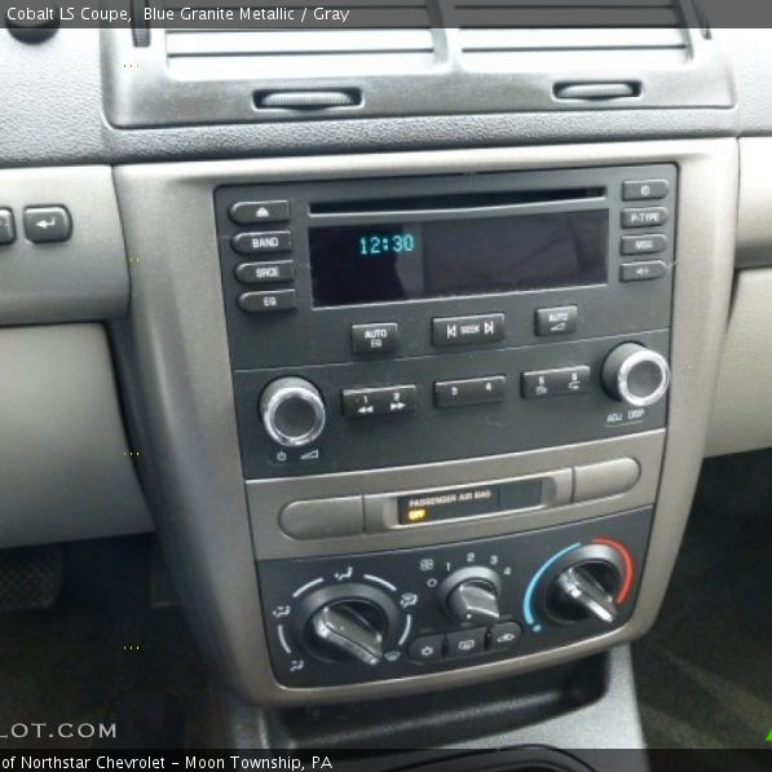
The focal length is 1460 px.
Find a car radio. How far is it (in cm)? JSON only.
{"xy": [444, 316], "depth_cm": 66.8}
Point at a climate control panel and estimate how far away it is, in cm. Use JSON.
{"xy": [449, 601], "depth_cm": 71.9}
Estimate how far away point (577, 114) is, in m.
0.665
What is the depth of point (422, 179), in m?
0.655
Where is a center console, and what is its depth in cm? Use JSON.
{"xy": [426, 400], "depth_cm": 67.7}
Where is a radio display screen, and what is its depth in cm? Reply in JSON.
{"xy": [457, 256], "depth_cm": 66.9}
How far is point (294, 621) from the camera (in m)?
0.720
